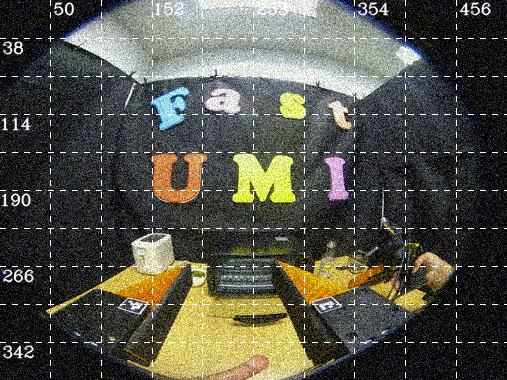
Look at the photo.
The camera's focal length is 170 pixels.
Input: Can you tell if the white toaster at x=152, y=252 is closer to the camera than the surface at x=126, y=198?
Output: Yes.
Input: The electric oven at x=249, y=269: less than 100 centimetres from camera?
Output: Yes.
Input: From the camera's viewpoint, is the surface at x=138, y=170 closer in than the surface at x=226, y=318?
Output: No.
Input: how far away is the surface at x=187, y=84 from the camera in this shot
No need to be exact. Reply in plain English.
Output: From where the picture was taken, the surface at x=187, y=84 is about 88 centimetres away.
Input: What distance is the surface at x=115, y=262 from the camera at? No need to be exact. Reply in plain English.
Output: The surface at x=115, y=262 is at a depth of 62 centimetres.
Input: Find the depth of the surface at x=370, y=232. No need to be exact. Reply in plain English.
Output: From the lens, the surface at x=370, y=232 is about 88 centimetres away.
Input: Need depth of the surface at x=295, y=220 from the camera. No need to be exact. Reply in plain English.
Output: From the lens, the surface at x=295, y=220 is about 86 centimetres away.
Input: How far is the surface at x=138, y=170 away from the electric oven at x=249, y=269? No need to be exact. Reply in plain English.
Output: The segment joining the surface at x=138, y=170 and the electric oven at x=249, y=269 has a length of 77 centimetres.
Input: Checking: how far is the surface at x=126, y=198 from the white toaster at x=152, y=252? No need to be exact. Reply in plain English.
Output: From the surface at x=126, y=198 to the white toaster at x=152, y=252 it is 42 centimetres.
